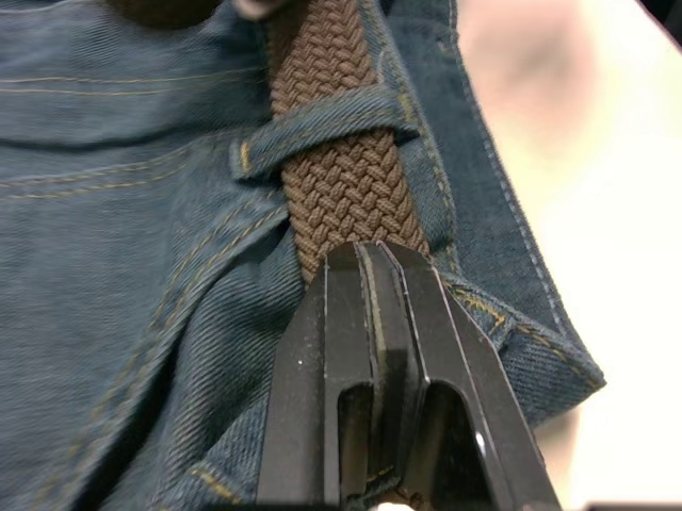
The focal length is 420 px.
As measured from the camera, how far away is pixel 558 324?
10.4cm

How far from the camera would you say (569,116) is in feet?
0.55

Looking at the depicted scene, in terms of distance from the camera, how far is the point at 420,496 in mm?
63

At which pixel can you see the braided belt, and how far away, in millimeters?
(342, 176), 106 millimeters

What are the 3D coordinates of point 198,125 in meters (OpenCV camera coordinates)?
(-0.048, -0.044, 0.143)

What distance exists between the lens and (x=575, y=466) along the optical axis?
10.2cm

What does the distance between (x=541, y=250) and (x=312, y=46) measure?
0.09 m

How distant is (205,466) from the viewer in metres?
0.07

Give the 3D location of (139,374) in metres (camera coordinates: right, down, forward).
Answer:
(-0.044, 0.027, 0.092)

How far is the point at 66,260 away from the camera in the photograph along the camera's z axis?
0.12 metres

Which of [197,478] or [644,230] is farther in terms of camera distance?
[644,230]

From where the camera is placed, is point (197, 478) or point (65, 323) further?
point (65, 323)

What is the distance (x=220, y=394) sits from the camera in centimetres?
8.3

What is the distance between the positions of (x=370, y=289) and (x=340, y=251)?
1.6cm

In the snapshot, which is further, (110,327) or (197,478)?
(110,327)

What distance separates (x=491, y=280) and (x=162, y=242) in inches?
3.63

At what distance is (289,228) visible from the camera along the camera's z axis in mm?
108

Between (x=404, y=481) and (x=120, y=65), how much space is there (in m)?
0.17
